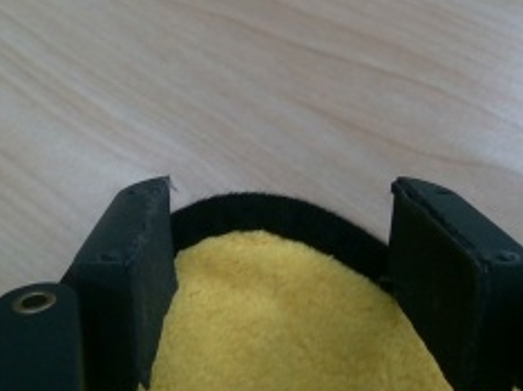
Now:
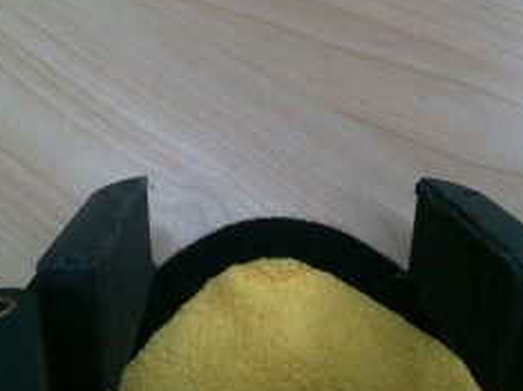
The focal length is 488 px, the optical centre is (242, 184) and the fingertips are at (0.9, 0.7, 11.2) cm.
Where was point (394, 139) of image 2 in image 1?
[351, 130]
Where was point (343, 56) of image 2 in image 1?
[304, 54]
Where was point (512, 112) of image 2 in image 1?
[459, 108]
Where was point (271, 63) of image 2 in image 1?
[237, 58]
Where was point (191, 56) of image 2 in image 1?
[161, 50]
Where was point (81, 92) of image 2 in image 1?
[54, 81]
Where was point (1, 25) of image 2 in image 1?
out of view
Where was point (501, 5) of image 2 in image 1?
[450, 12]
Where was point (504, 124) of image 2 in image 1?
[451, 117]
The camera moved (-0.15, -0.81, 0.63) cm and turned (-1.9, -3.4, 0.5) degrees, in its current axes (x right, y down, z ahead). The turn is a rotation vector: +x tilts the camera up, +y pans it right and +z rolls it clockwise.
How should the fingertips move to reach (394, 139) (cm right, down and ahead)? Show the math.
Match in image 1: (351, 130)
Lens distortion: small
Corrected for the turn = (351, 130) rotated by (1.9, 3.4, -0.5) degrees = (382, 111)
Disparity in y = 111 - 139 = -28 px
Pixels from centre = 111 - 184 = -73 px
Depth = (focal length × move down - pixels from centre × move ahead) / disparity = (488 × (-0.81) - (-73) × 0.63) / (-28) = (-395.28 - (-45.99)) / (-28) = -349.29 / (-28) = 12.5 cm
Right of the camera = (x - centre x) × depth / focal length = (394 - 242) × 12.5 / 488 = 3.9 cm
Down from the camera = (y - centre y) × depth / focal length = (139 - 184) × 12.5 / 488 = -1.2 cm
Offset = (right, down, depth) - fingertips = (3.9, -1.2, 12.5) - (0.9, 0.7, 11.2) = (3.0, -1.9, 1.3) cm
Between the fingers? no
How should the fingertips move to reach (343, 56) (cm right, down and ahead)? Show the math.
Match in image 1: (304, 54)
Lens distortion: small
Corrected for the turn = (304, 54) rotated by (1.9, 3.4, -0.5) degrees = (333, 35)
Disparity in y = 35 - 56 = -21 px
Pixels from centre = 35 - 184 = -149 px
Depth = (focal length × move down - pixels from centre × move ahead) / disparity = (488 × (-0.81) - (-149) × 0.63) / (-21) = (-395.28 - (-93.87)) / (-21) = -301.41 / (-21) = 14.4 cm
Right of the camera = (x - centre x) × depth / focal length = (343 - 242) × 14.4 / 488 = 3.0 cm
Down from the camera = (y - centre y) × depth / focal length = (56 - 184) × 14.4 / 488 = -3.8 cm
Offset = (right, down, depth) - fingertips = (3.0, -3.8, 14.4) - (0.9, 0.7, 11.2) = (2.1, -4.5, 3.2) cm
Between the fingers? no
